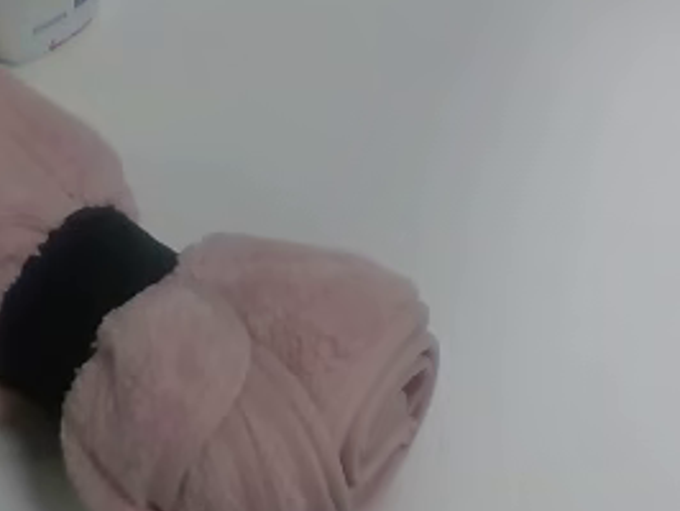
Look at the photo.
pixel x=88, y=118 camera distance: 522 mm
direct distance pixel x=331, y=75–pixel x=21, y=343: 191 mm
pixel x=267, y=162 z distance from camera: 516 mm
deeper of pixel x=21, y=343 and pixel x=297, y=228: pixel x=297, y=228
